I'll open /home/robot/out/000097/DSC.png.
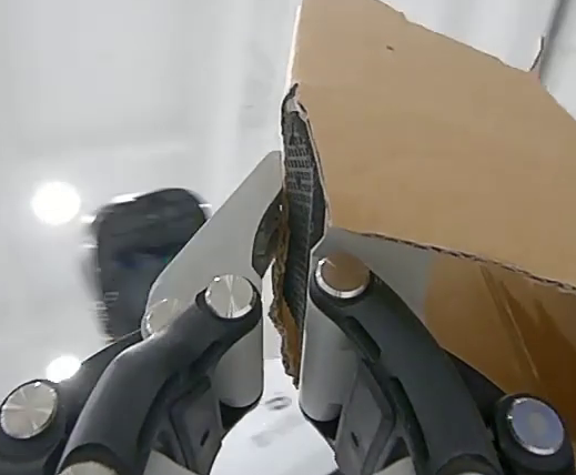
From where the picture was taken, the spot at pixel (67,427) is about 7.8 cm away.
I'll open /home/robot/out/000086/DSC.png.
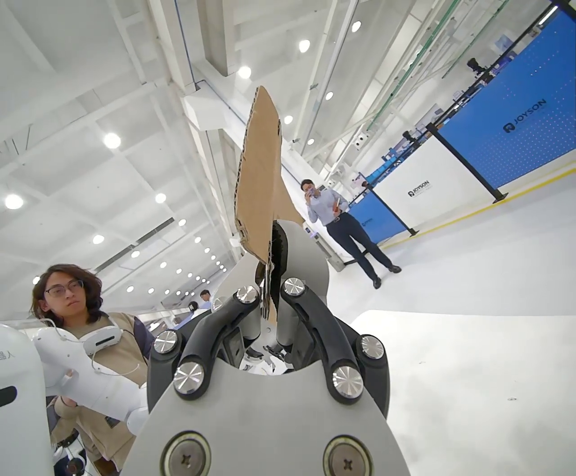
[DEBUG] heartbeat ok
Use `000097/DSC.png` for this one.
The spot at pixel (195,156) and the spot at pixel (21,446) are 395.7 cm apart.
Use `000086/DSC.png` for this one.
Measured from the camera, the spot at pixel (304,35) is 323.1 cm away.
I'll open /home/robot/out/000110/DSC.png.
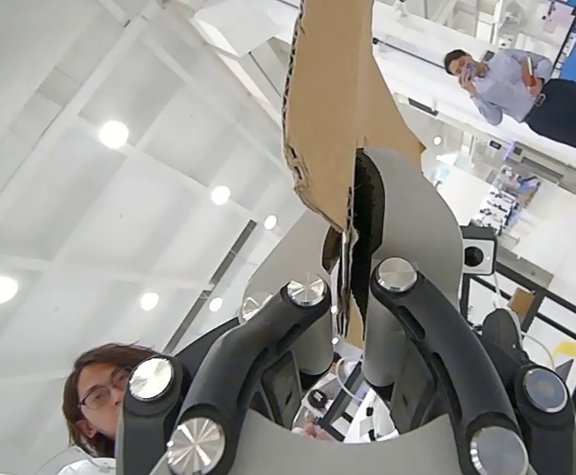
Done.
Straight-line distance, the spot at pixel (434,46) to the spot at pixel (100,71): 246.0 cm.
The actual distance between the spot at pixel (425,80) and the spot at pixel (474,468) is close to 331.3 cm.
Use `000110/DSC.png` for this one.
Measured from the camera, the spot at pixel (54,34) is 283.0 cm away.
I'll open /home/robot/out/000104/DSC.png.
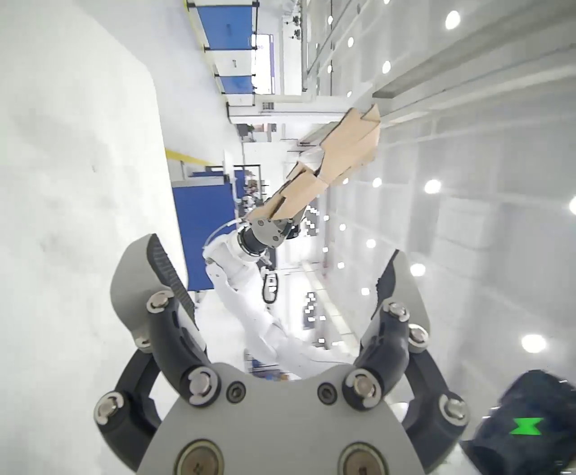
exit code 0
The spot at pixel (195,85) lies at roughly 339.0 cm from the camera.
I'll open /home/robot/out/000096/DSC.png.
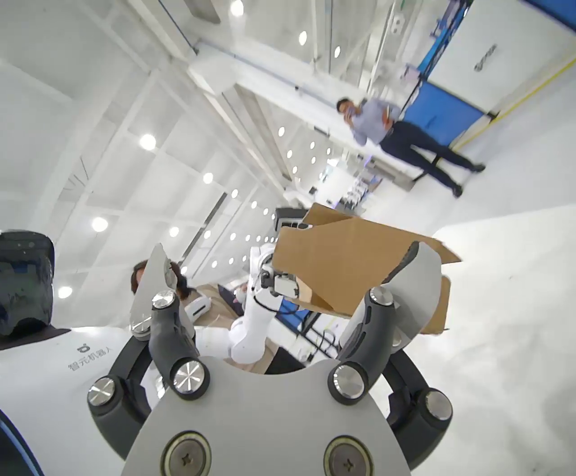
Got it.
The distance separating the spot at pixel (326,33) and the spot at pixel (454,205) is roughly 358.9 cm.
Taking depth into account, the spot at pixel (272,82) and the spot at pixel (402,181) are 300.2 cm apart.
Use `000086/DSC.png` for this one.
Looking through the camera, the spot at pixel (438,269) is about 204.6 cm away.
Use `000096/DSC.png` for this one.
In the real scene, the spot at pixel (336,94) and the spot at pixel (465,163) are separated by 174.3 cm, point to point.
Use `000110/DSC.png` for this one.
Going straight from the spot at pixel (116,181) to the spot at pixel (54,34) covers 126.4 cm.
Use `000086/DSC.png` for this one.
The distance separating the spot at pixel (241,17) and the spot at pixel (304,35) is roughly 123.9 cm.
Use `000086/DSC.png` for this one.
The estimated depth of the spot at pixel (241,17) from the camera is 249.4 cm.
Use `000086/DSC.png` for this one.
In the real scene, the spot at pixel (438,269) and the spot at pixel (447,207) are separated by 131.4 cm, point to point.
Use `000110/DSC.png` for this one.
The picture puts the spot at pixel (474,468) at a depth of 5.9 cm.
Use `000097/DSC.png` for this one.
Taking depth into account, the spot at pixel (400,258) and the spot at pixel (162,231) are 55.3 cm apart.
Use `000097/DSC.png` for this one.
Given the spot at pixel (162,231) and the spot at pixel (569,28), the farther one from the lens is the spot at pixel (569,28).
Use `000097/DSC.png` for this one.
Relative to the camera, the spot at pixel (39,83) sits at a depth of 330.7 cm.
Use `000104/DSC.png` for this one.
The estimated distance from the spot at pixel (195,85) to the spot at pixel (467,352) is 699.3 cm.
